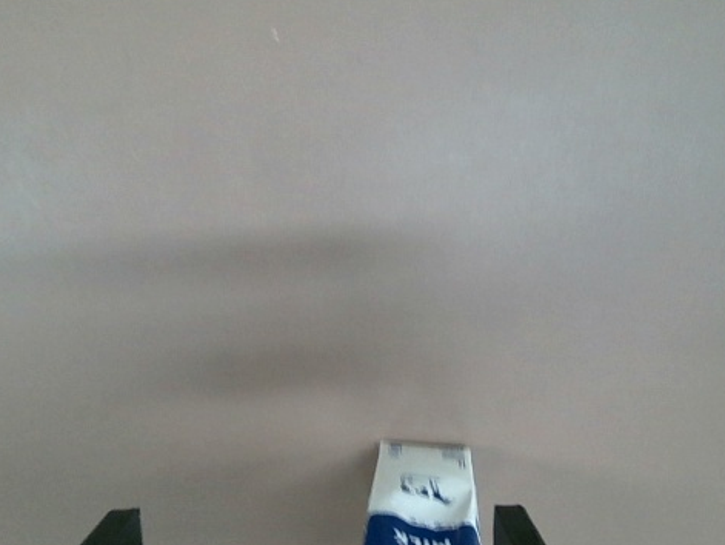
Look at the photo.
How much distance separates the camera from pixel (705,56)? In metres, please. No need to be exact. 0.45m
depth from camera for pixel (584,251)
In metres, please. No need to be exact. 0.47m
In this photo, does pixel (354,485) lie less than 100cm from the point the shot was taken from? yes
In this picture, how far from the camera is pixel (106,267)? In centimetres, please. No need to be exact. 49cm
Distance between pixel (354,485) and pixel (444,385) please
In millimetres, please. 116mm
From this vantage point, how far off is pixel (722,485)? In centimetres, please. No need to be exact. 48cm
